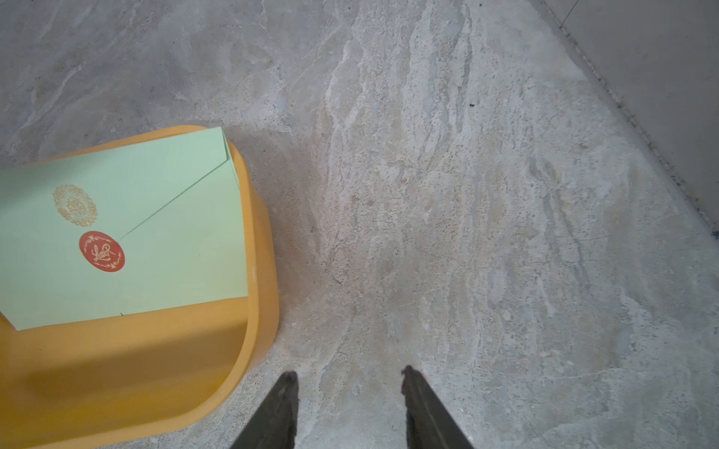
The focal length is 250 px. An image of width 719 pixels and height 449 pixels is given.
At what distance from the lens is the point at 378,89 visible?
235mm

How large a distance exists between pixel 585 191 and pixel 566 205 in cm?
1.9

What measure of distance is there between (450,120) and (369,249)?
12.9 centimetres

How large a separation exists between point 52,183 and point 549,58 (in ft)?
1.263

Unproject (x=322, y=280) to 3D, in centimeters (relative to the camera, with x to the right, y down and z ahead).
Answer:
(-2.1, 3.1, 19.8)

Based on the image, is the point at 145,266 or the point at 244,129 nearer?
the point at 145,266

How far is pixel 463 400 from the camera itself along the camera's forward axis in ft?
0.555

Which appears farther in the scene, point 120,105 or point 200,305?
point 120,105

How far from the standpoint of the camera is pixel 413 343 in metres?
0.181

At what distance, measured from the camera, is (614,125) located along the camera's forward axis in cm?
20.4

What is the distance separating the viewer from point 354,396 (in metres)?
0.176

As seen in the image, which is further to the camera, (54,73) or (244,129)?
(54,73)

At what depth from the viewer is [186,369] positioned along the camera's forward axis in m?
0.190

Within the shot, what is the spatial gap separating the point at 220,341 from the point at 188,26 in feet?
1.045

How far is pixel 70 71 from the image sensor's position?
0.285 metres

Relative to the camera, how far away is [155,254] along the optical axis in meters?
0.178

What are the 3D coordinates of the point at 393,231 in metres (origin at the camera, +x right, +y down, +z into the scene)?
(0.036, -0.005, 0.202)

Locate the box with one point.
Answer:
[261,272]
